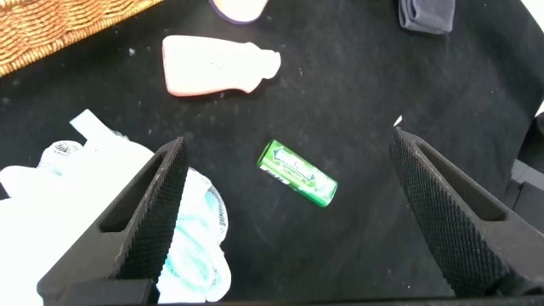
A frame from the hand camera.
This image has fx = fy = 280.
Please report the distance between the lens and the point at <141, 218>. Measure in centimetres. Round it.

Its depth is about 8 centimetres.

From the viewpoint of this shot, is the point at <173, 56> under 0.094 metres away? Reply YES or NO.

NO

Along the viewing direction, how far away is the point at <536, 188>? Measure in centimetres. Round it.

I'd estimate 46 centimetres.

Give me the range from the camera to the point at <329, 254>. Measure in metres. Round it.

0.27 metres or so.

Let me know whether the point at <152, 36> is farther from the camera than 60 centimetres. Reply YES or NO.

NO

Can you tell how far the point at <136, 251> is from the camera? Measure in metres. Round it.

It's 0.07 metres away.

